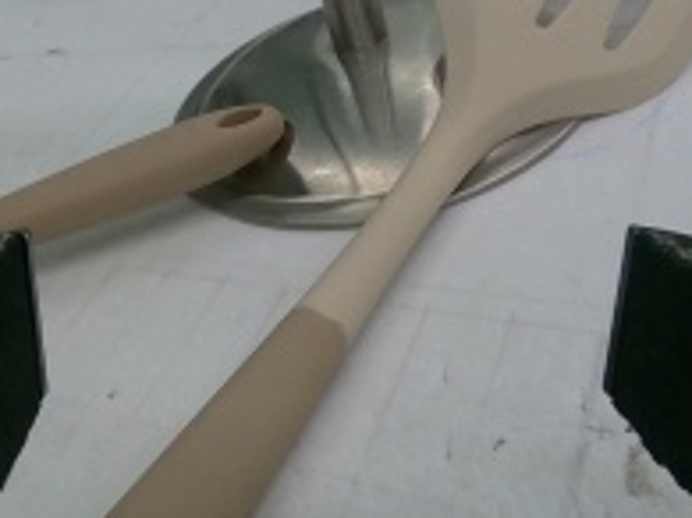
Q1. Depth of point (175,44) from the viewer?
(a) 225 millimetres (b) 341 millimetres (c) 98 millimetres (d) 148 millimetres
A1. b

Q2. Tell me how far into the scene point (108,363) sits, measured from the camera.
(a) 198 millimetres (b) 366 millimetres
A2. a

Q3. the camera and the slotted turner seen at (381,260) more than 390 millimetres apart?
(a) No (b) Yes
A3. a

